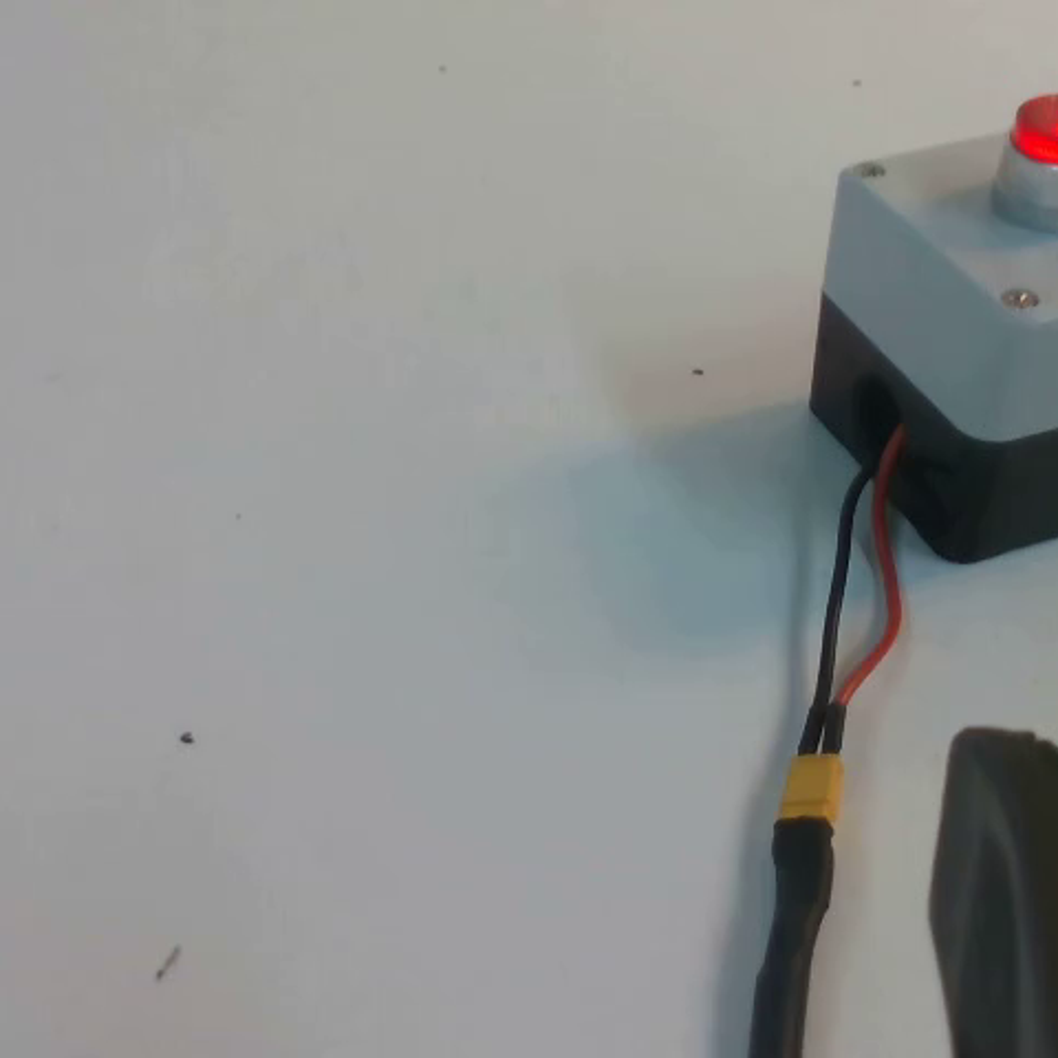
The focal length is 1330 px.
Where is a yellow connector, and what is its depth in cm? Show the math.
Location: (810, 785)
Opposite edges: (784, 784), (841, 791)
Size in the image = √((841 − 784)² + (791 − 784)²) = 57 px
Actual size ≈ 1.1 cm
Distance from the camera = focal length × actual size / size in the image = 1330 × 1.1 / 57 = 25.7 cm
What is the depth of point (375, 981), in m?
0.238
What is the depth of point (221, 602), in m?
0.312
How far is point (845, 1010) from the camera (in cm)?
23.0
